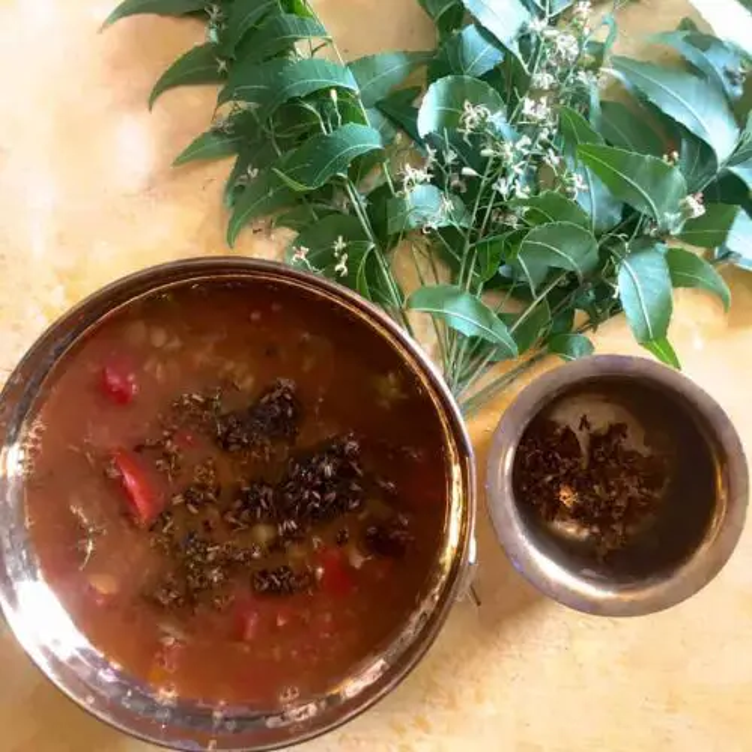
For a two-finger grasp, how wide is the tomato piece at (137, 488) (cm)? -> I'd estimate 1.1 centimeters.
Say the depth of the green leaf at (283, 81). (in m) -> 0.587 meters or so.
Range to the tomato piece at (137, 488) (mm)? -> Roughly 601 millimeters from the viewpoint.
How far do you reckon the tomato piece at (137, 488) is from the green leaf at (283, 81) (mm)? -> Just about 169 millimeters.
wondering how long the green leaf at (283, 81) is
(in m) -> Roughly 0.051 meters at its longest.
